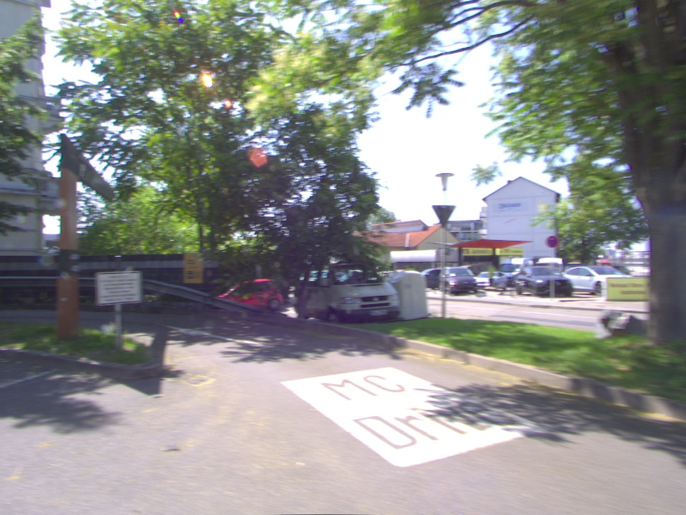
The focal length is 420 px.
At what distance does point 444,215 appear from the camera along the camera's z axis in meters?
13.6

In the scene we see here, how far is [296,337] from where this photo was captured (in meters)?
8.07

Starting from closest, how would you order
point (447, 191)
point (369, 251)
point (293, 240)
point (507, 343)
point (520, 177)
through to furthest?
point (507, 343) < point (293, 240) < point (369, 251) < point (447, 191) < point (520, 177)

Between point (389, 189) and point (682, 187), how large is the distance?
29.4ft

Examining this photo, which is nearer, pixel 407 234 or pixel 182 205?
pixel 182 205

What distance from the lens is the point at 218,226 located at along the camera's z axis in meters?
10.8

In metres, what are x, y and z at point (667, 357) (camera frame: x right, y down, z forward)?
(4.03, 1.20, 5.45)

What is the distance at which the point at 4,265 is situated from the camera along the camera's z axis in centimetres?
1175

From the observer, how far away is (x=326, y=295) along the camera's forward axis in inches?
468

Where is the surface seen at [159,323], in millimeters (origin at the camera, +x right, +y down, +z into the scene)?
(-4270, 1471, 9523)

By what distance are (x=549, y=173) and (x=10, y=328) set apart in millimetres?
11656

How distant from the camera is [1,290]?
38.2ft

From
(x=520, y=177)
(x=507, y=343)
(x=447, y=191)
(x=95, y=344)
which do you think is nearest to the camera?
(x=95, y=344)

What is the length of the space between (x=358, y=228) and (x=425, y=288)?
4.90 meters

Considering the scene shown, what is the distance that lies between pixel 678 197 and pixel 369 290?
6.81 metres

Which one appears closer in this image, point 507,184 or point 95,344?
point 95,344

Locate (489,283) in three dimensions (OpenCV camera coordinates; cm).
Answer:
(959, 165, 2814)

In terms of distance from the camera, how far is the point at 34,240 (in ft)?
53.2

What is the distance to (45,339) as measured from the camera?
6441mm

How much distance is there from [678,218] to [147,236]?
20.6m

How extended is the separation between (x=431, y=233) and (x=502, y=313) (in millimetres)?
46012

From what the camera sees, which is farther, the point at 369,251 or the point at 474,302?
the point at 474,302

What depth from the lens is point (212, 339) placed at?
7.85 meters
